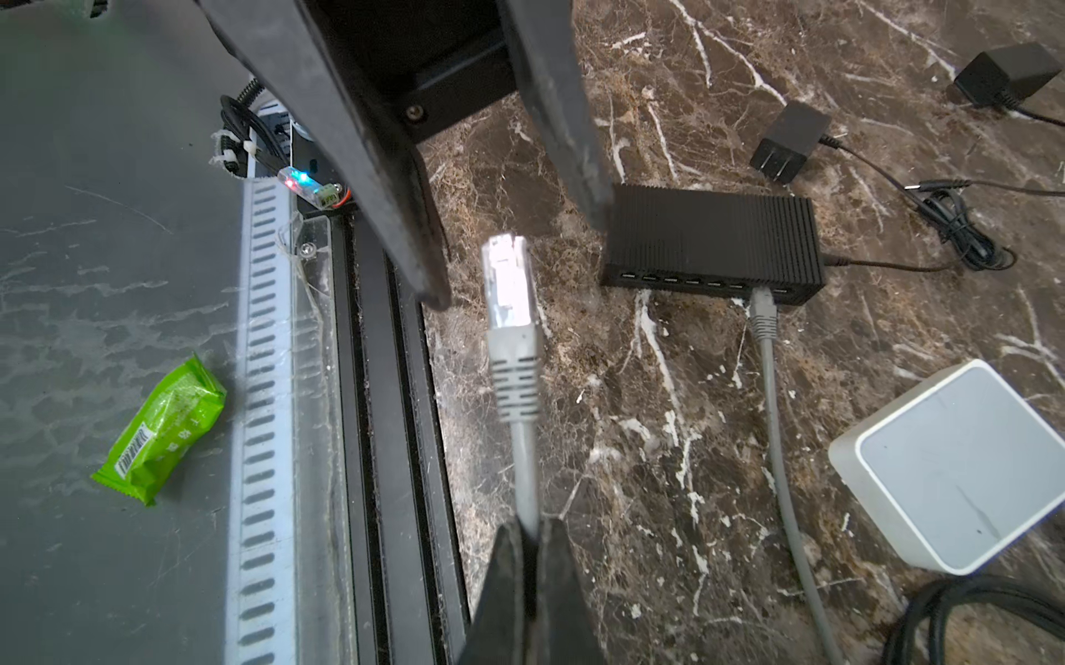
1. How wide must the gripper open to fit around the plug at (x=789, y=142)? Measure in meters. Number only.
0.035
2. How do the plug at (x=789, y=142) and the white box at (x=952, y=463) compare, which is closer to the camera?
white box
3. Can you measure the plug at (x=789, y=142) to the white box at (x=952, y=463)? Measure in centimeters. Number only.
21.8
